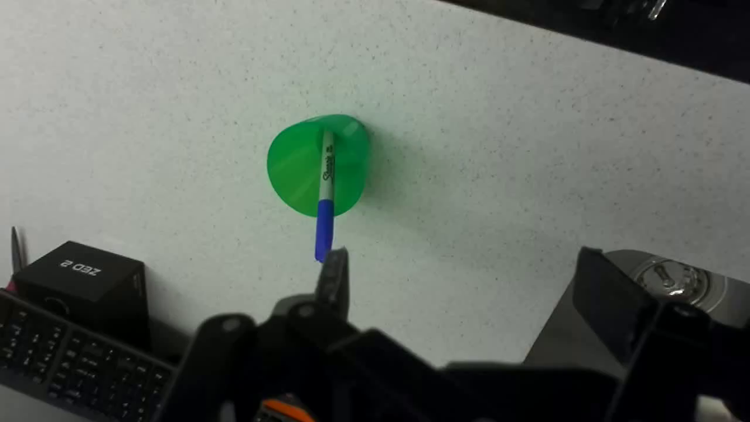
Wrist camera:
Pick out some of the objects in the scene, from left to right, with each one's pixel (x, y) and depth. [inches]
- scissors: [18, 264], 22.1 in
- black keyboard: [45, 356], 19.5 in
- black ZED 2 box: [99, 291], 18.8 in
- green plastic cup: [293, 162], 13.0 in

